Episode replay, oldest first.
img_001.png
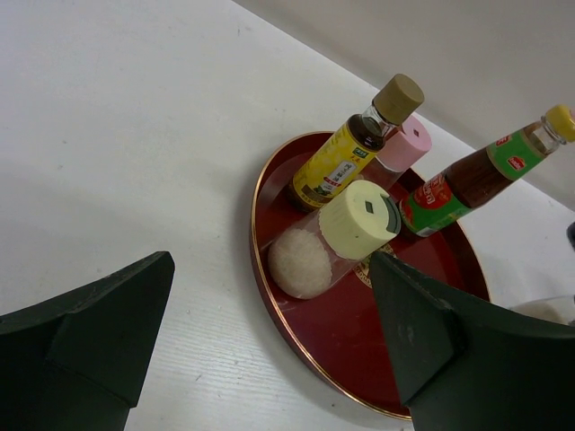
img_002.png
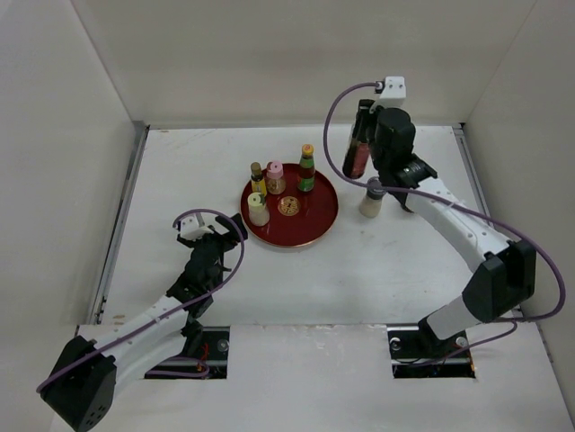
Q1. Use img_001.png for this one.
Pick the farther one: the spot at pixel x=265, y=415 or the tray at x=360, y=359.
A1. That's the tray at x=360, y=359.

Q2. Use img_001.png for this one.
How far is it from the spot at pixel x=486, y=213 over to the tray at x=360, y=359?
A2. 37.9 cm or so.

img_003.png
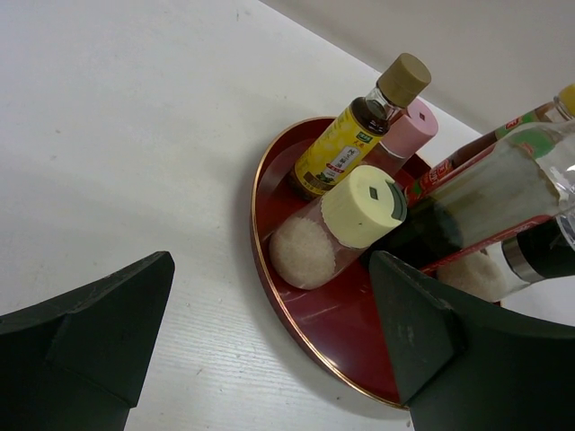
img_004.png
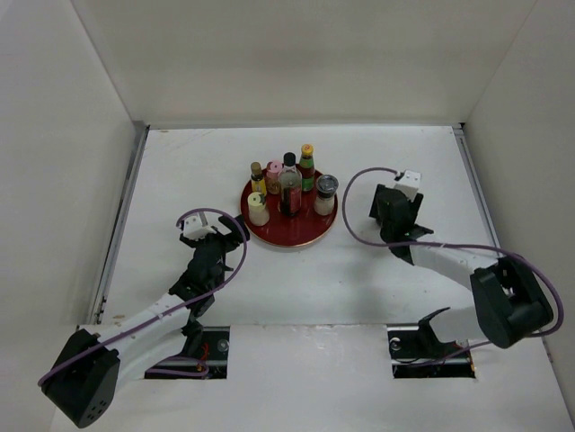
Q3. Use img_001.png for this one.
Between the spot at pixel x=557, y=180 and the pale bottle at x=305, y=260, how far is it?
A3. That's roughly 72.7 cm.

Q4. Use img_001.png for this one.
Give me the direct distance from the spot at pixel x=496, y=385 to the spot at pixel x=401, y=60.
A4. Around 60.6 cm.

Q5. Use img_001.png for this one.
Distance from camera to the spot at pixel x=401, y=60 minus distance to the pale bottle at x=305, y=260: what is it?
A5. The spot at pixel x=401, y=60 sits 30.2 cm further back.

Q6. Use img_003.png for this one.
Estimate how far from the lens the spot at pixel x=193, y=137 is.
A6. Roughly 31.9 cm from the viewpoint.

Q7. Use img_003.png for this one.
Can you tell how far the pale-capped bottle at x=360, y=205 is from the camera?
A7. 21.3 cm or so.

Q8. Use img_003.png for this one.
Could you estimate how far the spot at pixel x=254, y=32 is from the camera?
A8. It's about 44.5 cm away.

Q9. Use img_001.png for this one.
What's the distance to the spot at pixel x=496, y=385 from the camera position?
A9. I'd say 6.1 cm.

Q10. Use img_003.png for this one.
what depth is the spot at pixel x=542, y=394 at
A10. Looks like 5.4 cm.

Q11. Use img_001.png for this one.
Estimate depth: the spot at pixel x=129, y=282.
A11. It's about 10.9 cm away.

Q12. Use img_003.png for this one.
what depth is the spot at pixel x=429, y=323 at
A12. 8.9 cm.

